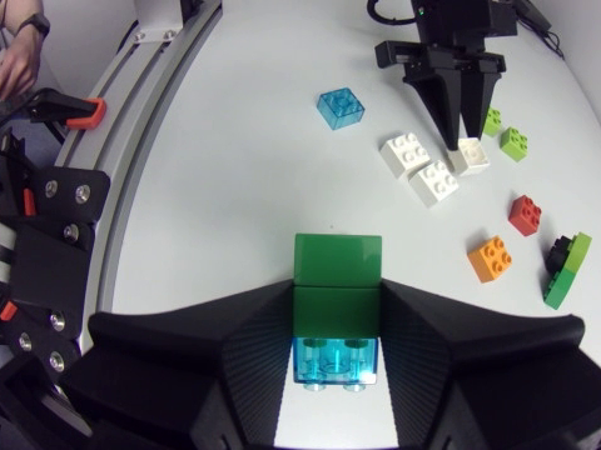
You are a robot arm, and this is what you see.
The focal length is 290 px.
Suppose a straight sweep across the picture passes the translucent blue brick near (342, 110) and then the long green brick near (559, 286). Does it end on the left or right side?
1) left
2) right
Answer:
2
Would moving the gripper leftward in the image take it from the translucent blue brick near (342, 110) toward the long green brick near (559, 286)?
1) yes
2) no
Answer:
2
